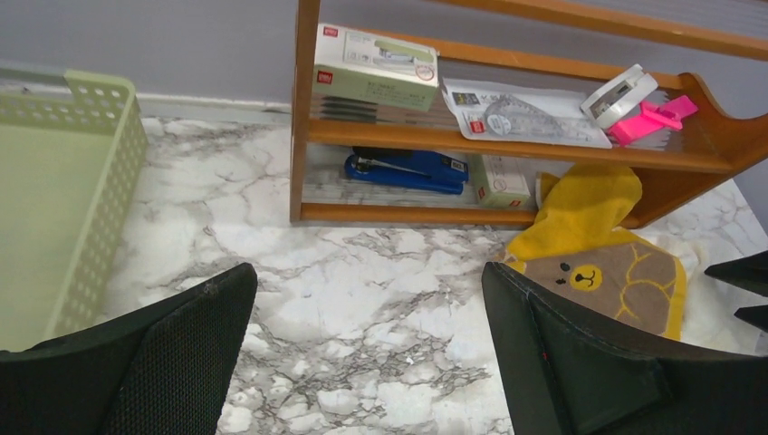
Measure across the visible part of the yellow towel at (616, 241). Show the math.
Actual size ≈ 18.4 cm
Edges: (541, 207), (684, 272)
Size in the image = √((684 − 541)² + (272 − 207)²) = 157 px
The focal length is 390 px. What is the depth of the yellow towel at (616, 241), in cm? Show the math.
Depth = focal length × actual size ÷ size in the image = 390 × 18.4 ÷ 157 = 45.7 cm
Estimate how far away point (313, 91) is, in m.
0.344
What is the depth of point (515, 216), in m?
0.503
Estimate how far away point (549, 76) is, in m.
0.444
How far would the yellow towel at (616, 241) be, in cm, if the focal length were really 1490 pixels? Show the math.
Depth = focal length × actual size ÷ size in the image = 1490 × 18.4 ÷ 157 = 174.6 cm
